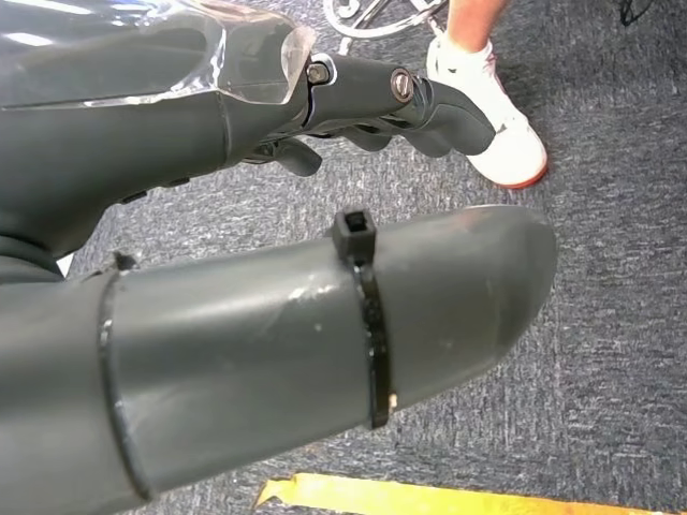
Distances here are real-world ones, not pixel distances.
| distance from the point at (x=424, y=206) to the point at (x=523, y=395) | 31.7 cm |
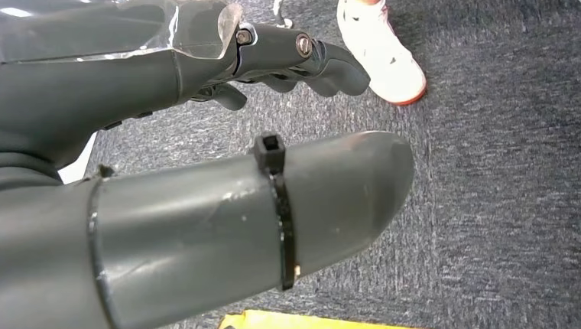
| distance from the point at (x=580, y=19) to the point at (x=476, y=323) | 55.5 cm |
